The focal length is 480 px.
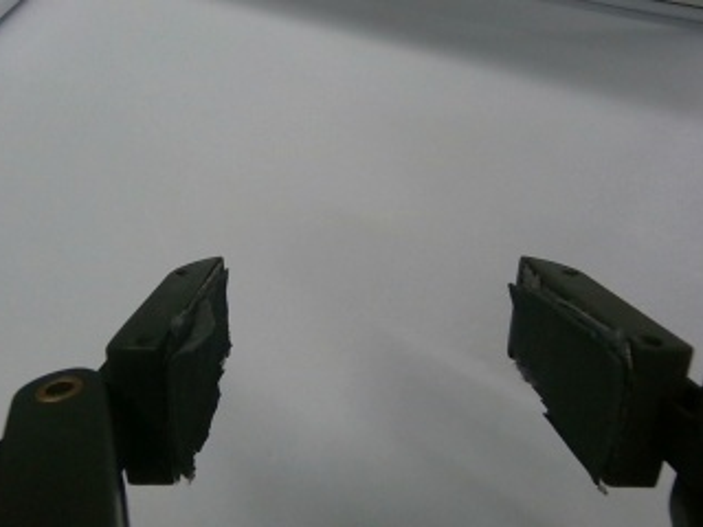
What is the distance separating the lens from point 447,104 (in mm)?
203

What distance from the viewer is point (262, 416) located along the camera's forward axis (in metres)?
0.170

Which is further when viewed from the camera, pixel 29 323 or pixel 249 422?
pixel 29 323

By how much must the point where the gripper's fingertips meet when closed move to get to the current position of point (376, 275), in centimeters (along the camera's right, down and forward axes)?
(0.6, -0.2, 6.8)

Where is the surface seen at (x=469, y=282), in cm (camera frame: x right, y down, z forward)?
(4.1, 0.7, 17.1)

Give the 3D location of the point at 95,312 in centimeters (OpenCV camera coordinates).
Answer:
(-11.3, 2.2, 20.5)

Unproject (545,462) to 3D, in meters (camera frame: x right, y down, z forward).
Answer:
(0.058, 0.059, 0.145)

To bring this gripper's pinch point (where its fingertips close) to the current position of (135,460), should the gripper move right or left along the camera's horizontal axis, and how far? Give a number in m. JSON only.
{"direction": "left", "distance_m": 0.035}

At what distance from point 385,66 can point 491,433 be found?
16.1 centimetres

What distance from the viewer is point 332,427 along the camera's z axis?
0.534 feet

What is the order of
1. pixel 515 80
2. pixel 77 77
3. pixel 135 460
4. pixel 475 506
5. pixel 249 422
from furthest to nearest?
1. pixel 77 77
2. pixel 515 80
3. pixel 249 422
4. pixel 475 506
5. pixel 135 460

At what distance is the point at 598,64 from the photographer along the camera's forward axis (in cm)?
19.1

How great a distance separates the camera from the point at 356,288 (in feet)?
0.593

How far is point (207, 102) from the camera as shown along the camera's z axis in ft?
0.786

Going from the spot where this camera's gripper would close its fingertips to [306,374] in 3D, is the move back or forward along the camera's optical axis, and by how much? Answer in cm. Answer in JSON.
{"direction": "forward", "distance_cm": 6.0}

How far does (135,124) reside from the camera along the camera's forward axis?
0.811 feet

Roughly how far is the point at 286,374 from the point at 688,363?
0.130 metres

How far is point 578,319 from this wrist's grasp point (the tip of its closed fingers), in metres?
0.047

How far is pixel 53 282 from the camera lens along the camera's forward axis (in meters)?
0.218

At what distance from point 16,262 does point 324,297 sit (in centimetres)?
16.4

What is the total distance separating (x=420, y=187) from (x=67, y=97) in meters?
0.220

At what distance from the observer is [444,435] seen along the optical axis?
154mm

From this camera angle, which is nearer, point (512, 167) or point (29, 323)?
point (512, 167)

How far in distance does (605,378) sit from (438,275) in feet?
0.337

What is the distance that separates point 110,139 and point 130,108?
0.020 metres

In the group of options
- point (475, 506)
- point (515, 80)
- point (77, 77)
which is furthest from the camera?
point (77, 77)
